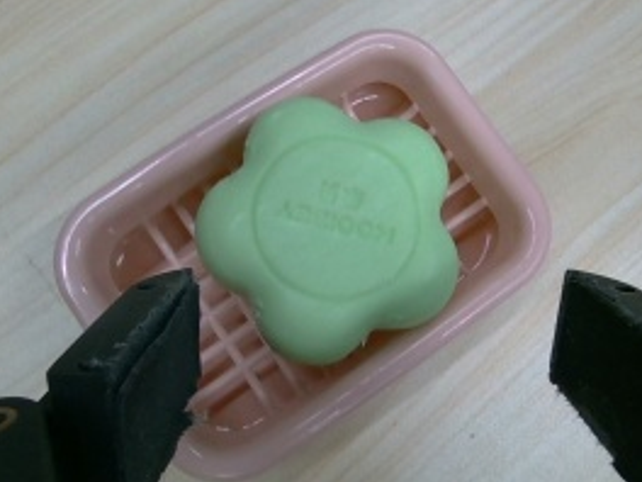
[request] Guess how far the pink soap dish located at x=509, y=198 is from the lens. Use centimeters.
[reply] 15.0 cm
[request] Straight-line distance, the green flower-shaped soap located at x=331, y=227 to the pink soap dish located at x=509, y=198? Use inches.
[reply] 2.3 in
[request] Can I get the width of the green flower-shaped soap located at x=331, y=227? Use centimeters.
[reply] 6.1 cm
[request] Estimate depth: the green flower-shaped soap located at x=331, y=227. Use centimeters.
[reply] 12.1 cm
